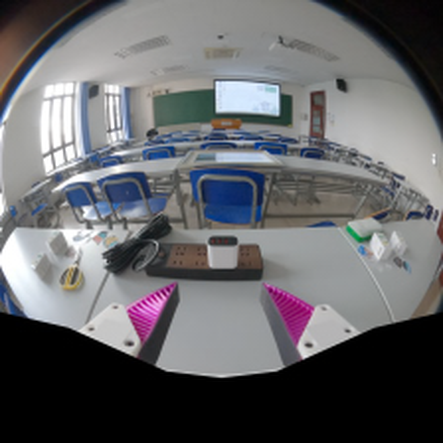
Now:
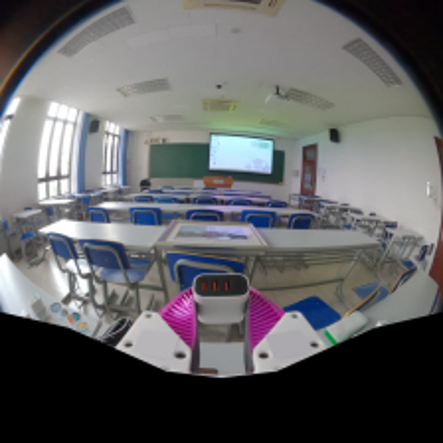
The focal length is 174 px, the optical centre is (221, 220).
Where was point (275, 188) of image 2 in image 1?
[285, 130]
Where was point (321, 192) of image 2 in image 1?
[330, 136]
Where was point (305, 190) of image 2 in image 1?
[315, 133]
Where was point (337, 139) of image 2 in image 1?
[344, 88]
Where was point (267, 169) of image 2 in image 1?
[275, 111]
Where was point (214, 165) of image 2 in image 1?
[221, 108]
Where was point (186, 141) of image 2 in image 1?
[190, 88]
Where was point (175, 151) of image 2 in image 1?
[179, 99]
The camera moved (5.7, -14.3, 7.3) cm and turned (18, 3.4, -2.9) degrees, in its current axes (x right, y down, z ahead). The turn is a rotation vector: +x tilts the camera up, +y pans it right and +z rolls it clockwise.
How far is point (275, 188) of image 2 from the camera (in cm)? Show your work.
Match in image 1: (285, 130)
Lens distortion: too large to triangulate
Depth by eye ≈ 698.1 cm
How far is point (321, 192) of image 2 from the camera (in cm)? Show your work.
Match in image 1: (330, 136)
Lens distortion: too large to triangulate
Depth by eye ≈ 514.0 cm
